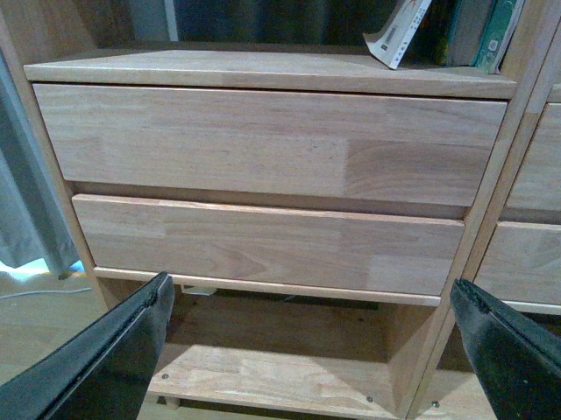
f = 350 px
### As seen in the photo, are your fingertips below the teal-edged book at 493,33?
yes

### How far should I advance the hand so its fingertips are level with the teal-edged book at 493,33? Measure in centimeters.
37.2 centimeters

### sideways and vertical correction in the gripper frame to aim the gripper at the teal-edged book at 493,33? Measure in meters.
right: 0.238 meters / up: 0.051 meters

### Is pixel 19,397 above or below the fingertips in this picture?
below

